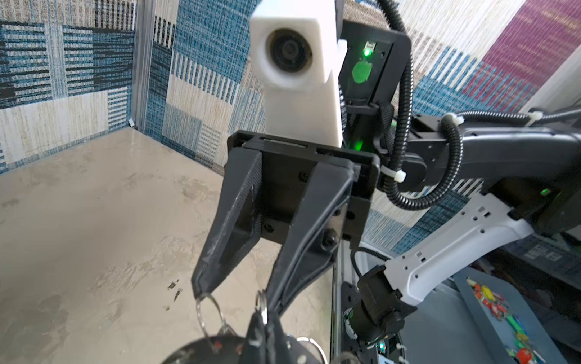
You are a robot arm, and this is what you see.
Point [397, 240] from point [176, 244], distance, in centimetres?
about 64.8cm
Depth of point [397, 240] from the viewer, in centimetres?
about 79.4cm
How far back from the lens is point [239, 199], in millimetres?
about 132mm
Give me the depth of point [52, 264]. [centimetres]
about 34.6cm
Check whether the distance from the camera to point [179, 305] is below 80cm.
yes
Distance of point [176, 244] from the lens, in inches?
about 18.8in
